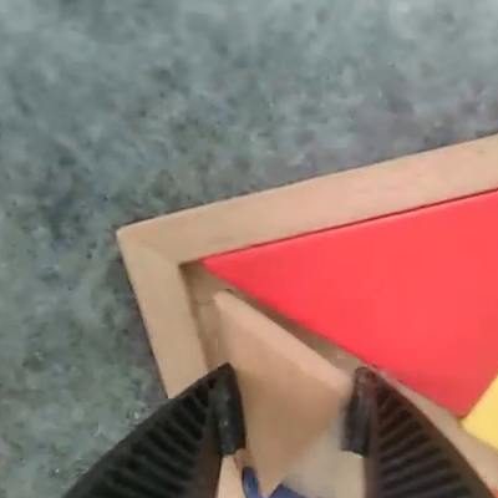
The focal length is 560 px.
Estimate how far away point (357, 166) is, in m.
0.12
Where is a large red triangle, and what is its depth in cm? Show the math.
Pixel: (431, 291)
Endpoints: (429, 207), (475, 402)
Size in pixels = √((475 − 429)² + (402 − 207)²) = 200 px
True size ≈ 4.6 cm
Depth = focal length × true size / size in pixels = 560 × 4.6 / 200 = 12.9 cm
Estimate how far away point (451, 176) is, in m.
0.12
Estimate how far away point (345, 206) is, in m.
0.12
